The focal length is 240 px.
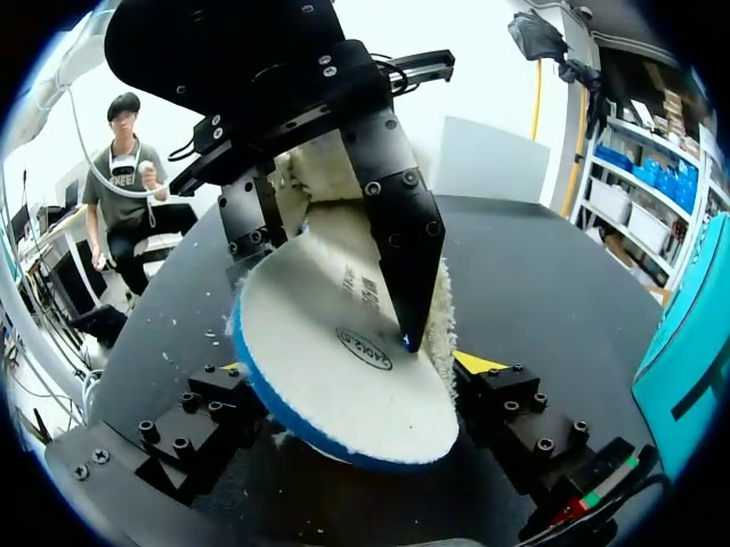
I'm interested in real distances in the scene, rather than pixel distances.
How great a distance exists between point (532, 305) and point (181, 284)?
0.30 m

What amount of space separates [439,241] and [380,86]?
0.202 ft

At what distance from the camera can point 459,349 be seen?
13.3 centimetres

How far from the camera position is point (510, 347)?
0.13 meters

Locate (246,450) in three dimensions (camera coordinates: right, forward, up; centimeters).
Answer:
(-5.5, 7.8, -8.3)

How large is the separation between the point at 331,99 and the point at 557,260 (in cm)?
30.1

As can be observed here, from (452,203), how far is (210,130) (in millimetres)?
349

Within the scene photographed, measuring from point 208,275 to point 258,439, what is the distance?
5.93 inches

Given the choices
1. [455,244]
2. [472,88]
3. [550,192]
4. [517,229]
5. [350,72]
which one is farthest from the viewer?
[550,192]

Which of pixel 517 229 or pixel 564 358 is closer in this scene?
pixel 564 358

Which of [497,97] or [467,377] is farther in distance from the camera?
[497,97]

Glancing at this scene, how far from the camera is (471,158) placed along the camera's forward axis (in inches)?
14.10

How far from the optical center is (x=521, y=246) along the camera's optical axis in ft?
0.82

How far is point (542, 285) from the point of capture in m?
0.19

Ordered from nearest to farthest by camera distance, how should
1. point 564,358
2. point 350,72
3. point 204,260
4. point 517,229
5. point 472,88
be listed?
1. point 350,72
2. point 564,358
3. point 204,260
4. point 517,229
5. point 472,88

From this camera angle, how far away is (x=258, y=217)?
0.309 ft

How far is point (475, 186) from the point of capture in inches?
15.37

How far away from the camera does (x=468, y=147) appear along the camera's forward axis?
345mm

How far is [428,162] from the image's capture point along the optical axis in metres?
0.39

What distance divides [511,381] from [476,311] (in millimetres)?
98

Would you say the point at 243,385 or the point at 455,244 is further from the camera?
the point at 455,244

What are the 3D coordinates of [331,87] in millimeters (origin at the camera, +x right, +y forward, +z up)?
(-13, 67, 66)

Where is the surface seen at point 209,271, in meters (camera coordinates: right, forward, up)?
(-0.142, 0.184, -0.001)
